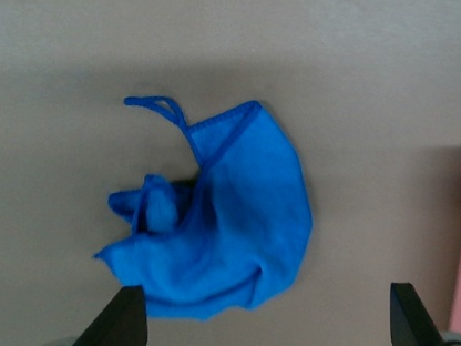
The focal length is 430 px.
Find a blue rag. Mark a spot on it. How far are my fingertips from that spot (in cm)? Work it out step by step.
Where the fingertips would meet: at (267, 293), depth ~ 16.4 cm
Blue rag: at (216, 243), depth ~ 29.3 cm
Forward = object depth - fingertip depth = 29.3 - 16.4 = 12.9 cm
Right of the fingertips ~ -4.3 cm
Down from the fingertips ~ 1.3 cm
Straight-line distance = sqrt(forward**2 + right**2 + down**2) = sqrt(12.9**2 + (-4.3)**2 + 1.3**2) = 13.7 cm
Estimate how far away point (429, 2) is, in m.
0.30
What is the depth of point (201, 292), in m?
0.30
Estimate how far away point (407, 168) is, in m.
0.33
